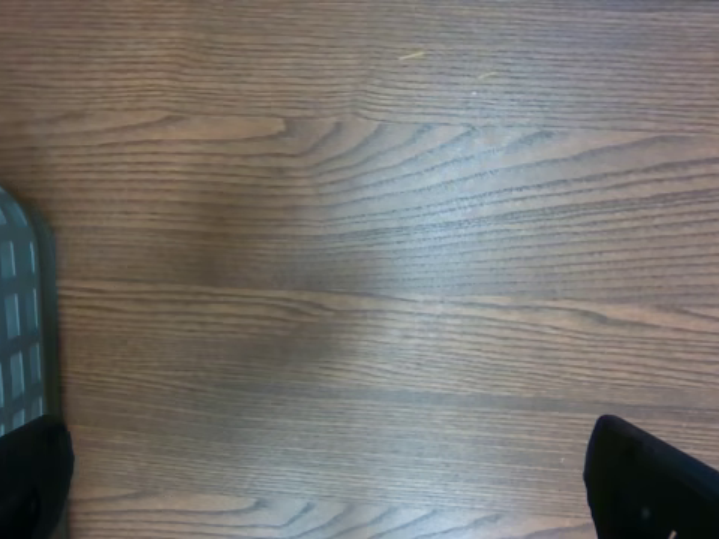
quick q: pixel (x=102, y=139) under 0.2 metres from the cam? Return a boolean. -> false
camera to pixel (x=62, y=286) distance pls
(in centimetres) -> roughly 35.3 centimetres
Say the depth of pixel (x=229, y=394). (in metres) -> roughly 0.364 metres
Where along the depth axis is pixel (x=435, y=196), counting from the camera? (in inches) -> roughly 14.1 inches
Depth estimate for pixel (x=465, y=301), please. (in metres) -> roughly 0.365 metres
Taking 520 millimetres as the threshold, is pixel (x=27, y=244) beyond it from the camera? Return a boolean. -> false
